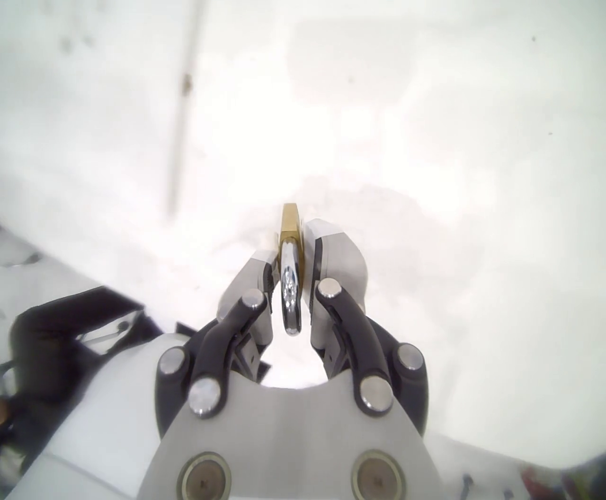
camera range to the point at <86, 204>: 8.6 inches
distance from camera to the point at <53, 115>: 7.2 inches
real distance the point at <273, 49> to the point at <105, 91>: 5.3 inches
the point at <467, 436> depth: 9.5 inches
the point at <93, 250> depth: 9.8 inches
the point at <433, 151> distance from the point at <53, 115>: 12.0 inches
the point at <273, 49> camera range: 5.2 inches
